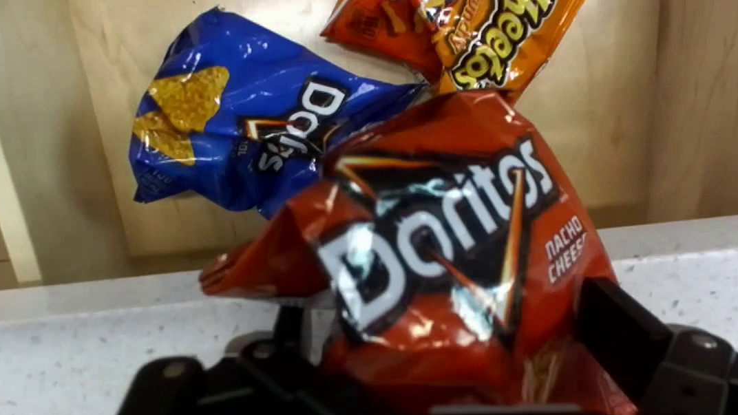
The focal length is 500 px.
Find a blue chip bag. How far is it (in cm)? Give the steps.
Pixel: (250, 105)
Edges: (237, 210), (300, 45)
Size in pixels = sqrt((300 - 237)**2 + (210 - 45)**2) = 177 px
Real size ~ 9.7 cm
Distance = focal length * real size / size in pixels = 500 * 9.7 / 177 = 27.4 cm
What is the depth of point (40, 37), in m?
0.268
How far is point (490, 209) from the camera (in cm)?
12.1
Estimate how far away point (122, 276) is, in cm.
32.8
